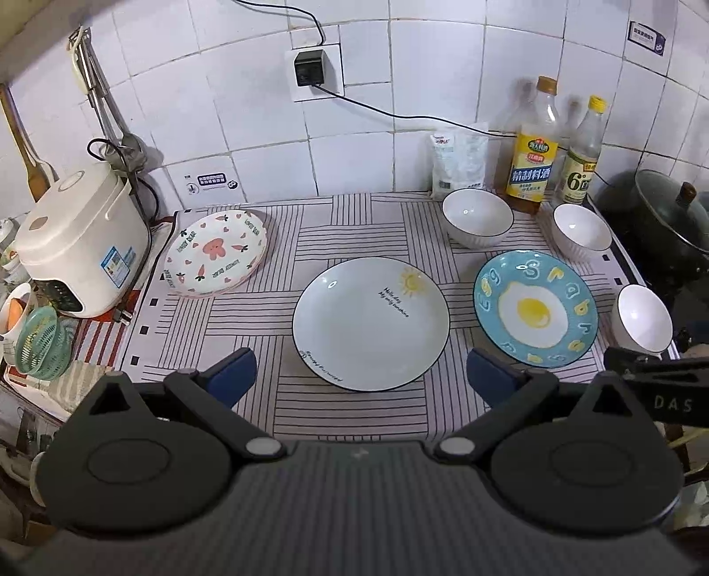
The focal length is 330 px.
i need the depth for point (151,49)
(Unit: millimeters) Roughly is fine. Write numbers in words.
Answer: Three hundred forty-four millimetres
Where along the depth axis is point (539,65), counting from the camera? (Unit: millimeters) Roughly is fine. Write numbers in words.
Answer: Three hundred eighty-seven millimetres
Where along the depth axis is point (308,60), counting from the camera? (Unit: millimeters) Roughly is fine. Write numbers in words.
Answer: Three hundred forty-six millimetres
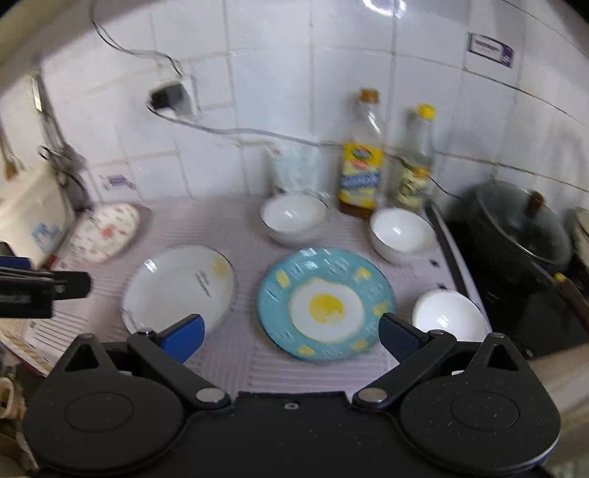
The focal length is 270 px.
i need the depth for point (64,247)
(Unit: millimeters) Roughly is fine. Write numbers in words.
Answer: Five hundred thirty-nine millimetres
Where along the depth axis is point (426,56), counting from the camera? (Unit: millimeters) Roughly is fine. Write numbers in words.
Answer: Three hundred forty-nine millimetres
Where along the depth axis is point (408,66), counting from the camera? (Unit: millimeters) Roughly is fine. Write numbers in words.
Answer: Three hundred seventy-three millimetres
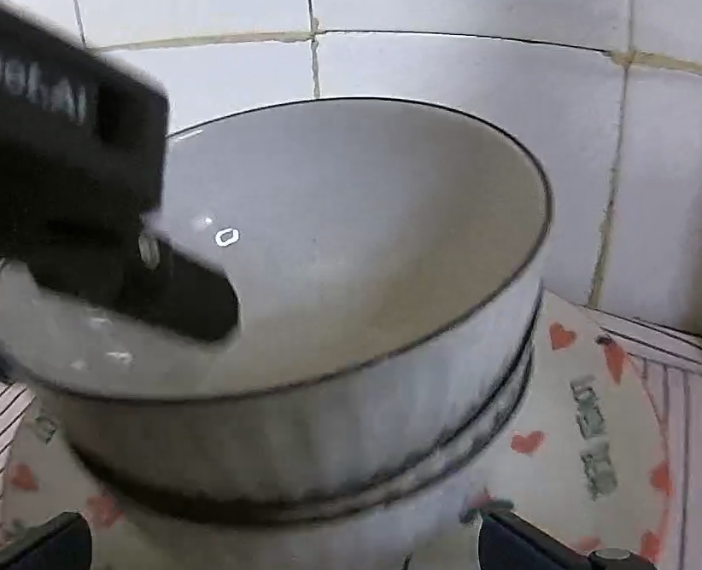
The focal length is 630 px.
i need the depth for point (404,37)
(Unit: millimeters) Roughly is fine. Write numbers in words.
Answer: Three hundred seven millimetres
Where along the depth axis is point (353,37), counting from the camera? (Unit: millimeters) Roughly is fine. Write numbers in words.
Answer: Three hundred sixteen millimetres
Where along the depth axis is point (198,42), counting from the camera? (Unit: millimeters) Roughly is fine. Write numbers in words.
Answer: Three hundred fifty-one millimetres
